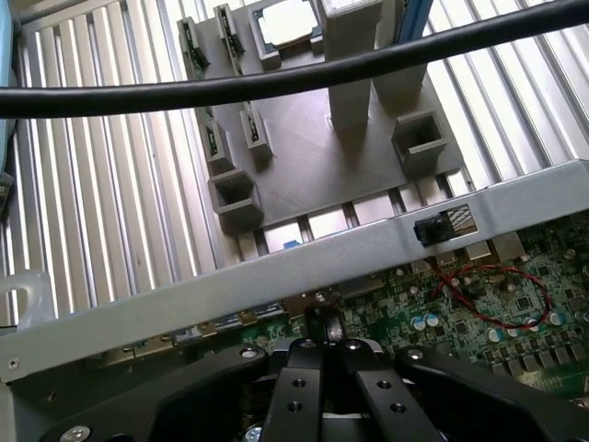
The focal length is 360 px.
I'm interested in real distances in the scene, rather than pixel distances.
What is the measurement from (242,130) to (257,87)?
0.794 feet

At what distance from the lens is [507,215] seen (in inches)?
4.74

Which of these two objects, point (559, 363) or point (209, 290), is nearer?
point (209, 290)

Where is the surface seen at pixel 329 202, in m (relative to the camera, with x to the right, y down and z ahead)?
(0.030, -0.019, 0.305)

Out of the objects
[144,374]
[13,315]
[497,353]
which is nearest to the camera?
[144,374]

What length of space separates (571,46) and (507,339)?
25.1 cm

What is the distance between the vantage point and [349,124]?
312 millimetres

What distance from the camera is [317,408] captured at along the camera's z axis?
0.258 feet

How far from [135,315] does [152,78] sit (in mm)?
307

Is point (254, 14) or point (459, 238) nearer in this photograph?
point (459, 238)

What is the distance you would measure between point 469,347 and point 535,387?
0.047 m

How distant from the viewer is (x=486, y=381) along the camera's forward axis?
0.294ft

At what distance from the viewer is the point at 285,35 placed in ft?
1.072

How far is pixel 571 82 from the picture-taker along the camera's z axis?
0.974 feet

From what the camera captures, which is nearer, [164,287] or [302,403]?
[302,403]

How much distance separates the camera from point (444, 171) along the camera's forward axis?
0.297m

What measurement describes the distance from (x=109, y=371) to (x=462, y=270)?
23.4cm

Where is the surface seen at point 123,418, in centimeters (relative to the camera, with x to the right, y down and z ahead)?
(-3.6, 4.1, 7.6)

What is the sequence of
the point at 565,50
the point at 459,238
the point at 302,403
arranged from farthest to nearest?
the point at 565,50 → the point at 459,238 → the point at 302,403

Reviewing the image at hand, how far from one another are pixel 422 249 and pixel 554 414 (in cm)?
5.9

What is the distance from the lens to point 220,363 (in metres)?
0.101

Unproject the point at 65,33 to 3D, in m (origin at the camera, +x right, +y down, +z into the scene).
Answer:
(-0.251, -0.211, 0.394)

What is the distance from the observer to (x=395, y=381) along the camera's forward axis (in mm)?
92
